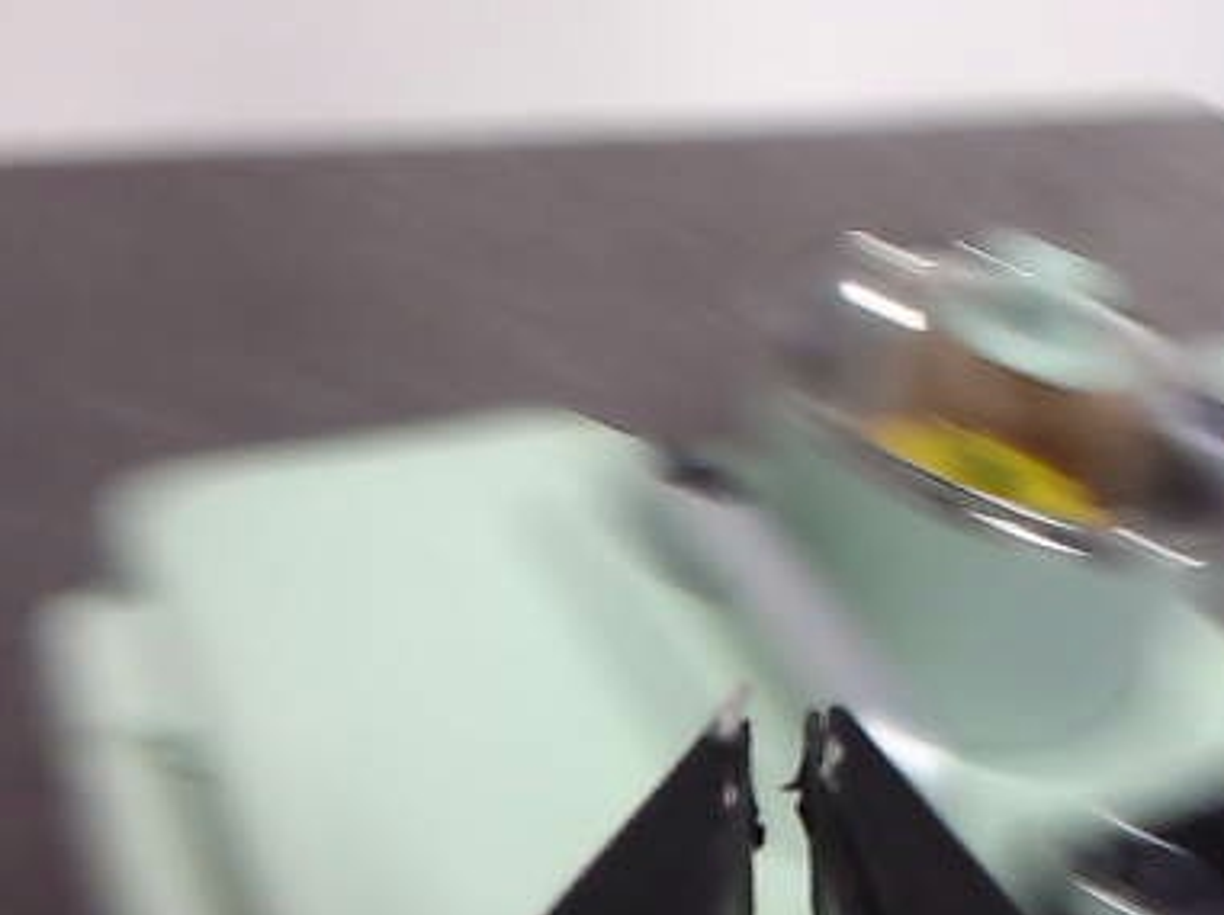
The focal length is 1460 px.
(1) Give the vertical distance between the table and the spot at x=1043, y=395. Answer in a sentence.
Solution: Its height is 15 cm.
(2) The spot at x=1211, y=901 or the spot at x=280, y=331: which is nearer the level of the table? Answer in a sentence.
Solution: The spot at x=280, y=331 is lower.
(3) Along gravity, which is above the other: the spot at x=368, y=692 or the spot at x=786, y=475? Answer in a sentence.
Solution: It's the spot at x=786, y=475.
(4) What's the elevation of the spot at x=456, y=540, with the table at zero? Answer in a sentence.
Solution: It's 9 cm up.
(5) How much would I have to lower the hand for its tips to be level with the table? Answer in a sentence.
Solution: I'd estimate 28 cm.
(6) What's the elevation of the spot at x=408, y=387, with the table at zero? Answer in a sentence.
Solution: Its height is 0 cm.
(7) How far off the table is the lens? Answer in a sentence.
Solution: It's 37 cm up.
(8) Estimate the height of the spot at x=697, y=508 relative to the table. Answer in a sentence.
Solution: Its height is 12 cm.
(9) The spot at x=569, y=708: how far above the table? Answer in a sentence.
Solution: It's 9 cm up.
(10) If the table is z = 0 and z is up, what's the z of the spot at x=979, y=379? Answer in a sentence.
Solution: Its height is 14 cm.
